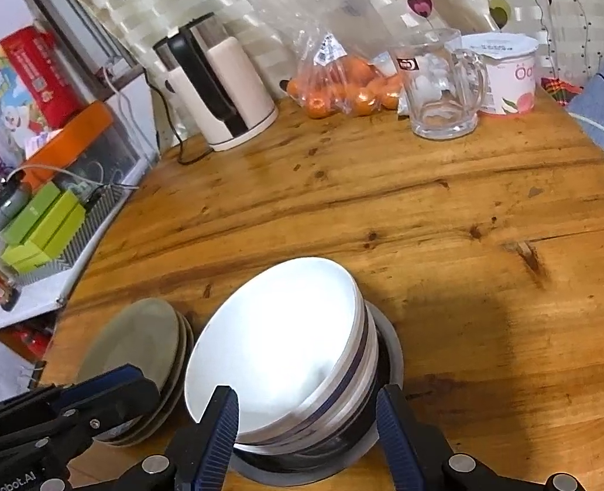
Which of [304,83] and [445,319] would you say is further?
[304,83]

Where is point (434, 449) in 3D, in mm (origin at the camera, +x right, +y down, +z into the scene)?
(33, 49, 74)

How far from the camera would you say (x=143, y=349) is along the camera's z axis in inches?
11.94

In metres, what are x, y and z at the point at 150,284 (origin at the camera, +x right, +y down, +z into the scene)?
(-0.189, 0.045, 0.421)

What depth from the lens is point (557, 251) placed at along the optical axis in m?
0.223

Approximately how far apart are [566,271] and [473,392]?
11.6cm

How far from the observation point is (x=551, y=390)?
0.530 ft

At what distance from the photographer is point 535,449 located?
143 mm

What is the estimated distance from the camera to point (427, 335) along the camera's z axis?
0.226 m

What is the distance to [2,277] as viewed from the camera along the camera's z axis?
2.287 ft

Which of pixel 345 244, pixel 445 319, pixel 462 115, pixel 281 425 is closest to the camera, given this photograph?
pixel 281 425

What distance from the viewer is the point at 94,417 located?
0.446 feet

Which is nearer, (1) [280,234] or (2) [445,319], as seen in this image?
(2) [445,319]

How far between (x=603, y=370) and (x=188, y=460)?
0.746ft

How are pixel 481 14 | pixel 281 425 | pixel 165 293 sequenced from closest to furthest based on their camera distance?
pixel 281 425, pixel 165 293, pixel 481 14

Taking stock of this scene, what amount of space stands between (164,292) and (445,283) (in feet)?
0.992

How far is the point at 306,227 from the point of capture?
1.192 feet

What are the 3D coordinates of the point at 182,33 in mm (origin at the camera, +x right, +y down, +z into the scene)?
(-171, -318, 442)

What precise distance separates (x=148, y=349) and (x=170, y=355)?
44mm

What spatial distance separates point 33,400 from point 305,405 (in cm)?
16.5

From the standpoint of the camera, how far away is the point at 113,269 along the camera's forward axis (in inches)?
19.78

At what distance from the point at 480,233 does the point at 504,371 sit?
12.1cm

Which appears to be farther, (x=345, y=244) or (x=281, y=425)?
(x=345, y=244)
